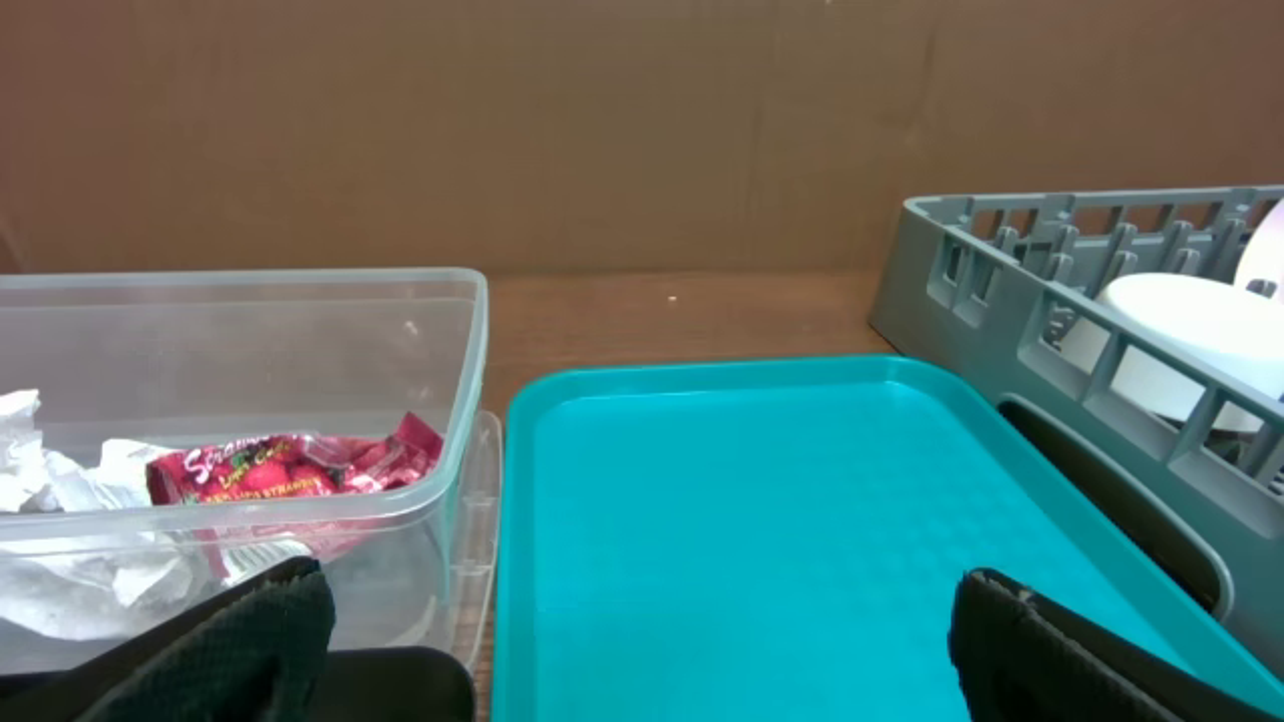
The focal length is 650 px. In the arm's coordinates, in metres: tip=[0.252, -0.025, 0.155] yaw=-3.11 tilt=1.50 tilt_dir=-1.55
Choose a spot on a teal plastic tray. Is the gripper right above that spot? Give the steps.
Teal plastic tray: pixel (759, 504)
Spot straight below the gripper: below the picture
Gap right in the picture ≈ 0.071 m
Gap up in the picture ≈ 0.202 m
Picture right, in the arm's axes = (cos(yaw), sin(yaw)) = (cos(-3.11), sin(-3.11)) = (-1.000, -0.032)
Picture up, in the arm's axes = (-sin(yaw), cos(yaw)) = (0.032, -1.000)
Move = gap right × picture right + gap up × picture up = 0.071 × (-1.000, -0.032) + 0.202 × (0.032, -1.000) = (-0.065, -0.204) m
Target = tip + move = (0.252, -0.025) + (-0.065, -0.204) = (0.187, -0.229) m
Distance to move = √((-0.065)² + (-0.204)²) = 0.214 m
Lined up (within 0.02 m)? 0.214 ≥ 0.02, so no
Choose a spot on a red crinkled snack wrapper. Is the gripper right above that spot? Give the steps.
Red crinkled snack wrapper: pixel (287, 464)
Spot straight below the gripper: below the picture
Gap right in the picture ≈ -0.159 m
Gap up in the picture ≈ 0.171 m
Picture right, in the arm's axes = (cos(yaw), sin(yaw)) = (cos(-3.11), sin(-3.11)) = (-1.000, -0.032)
Picture up, in the arm's axes = (-sin(yaw), cos(yaw)) = (0.032, -1.000)
Move = gap right × picture right + gap up × picture up = -0.159 × (-1.000, -0.032) + 0.171 × (0.032, -1.000) = (0.164, -0.166) m
Target = tip + move = (0.252, -0.025) + (0.164, -0.166) = (0.416, -0.191) m
Distance to move = √(0.164² + (-0.166)²) = 0.233 m
Lined up (within 0.02 m)? 0.233 ≥ 0.02, so no
